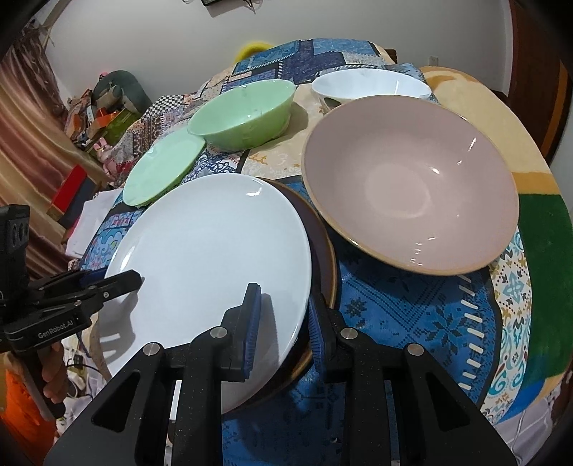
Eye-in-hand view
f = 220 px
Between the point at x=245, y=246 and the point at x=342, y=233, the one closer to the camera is the point at x=342, y=233.
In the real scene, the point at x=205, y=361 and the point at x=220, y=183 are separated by 147 mm, point to point.
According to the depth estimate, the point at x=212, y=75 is 1205 mm from the camera.
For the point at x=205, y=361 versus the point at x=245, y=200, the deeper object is the point at x=245, y=200.
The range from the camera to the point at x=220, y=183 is 178 mm.
